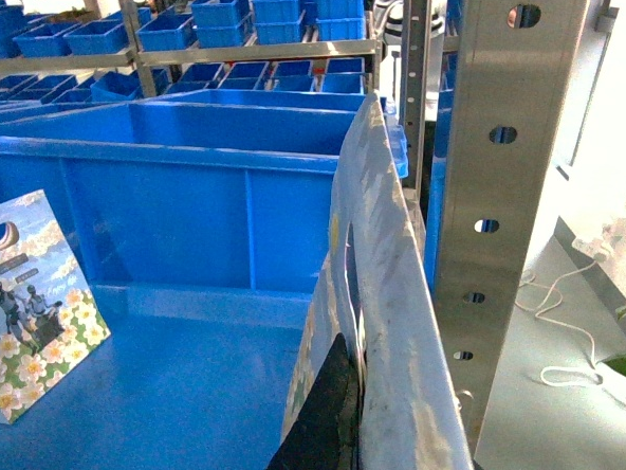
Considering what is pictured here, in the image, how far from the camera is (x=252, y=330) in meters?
0.426

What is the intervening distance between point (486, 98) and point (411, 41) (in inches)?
25.88

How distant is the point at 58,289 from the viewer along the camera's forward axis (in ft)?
1.234

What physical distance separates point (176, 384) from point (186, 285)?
124mm

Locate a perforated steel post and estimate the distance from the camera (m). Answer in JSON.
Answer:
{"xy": [501, 198], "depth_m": 0.210}

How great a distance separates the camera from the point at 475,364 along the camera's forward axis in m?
0.270

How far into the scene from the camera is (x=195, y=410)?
0.338 metres

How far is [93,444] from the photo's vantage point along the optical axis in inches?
12.21

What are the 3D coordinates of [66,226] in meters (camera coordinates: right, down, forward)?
(-0.261, -0.009, 0.452)

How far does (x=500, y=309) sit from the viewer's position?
24.4cm

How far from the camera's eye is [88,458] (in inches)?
11.81

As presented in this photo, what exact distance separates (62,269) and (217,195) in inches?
6.01

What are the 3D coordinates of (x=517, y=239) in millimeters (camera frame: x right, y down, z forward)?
(107, 3, 220)

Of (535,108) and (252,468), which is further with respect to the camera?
(252,468)

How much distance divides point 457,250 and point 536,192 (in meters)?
0.048

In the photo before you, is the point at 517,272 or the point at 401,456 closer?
the point at 401,456

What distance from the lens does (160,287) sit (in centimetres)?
45.9

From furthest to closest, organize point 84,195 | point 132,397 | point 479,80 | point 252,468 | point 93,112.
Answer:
point 93,112 → point 84,195 → point 132,397 → point 252,468 → point 479,80
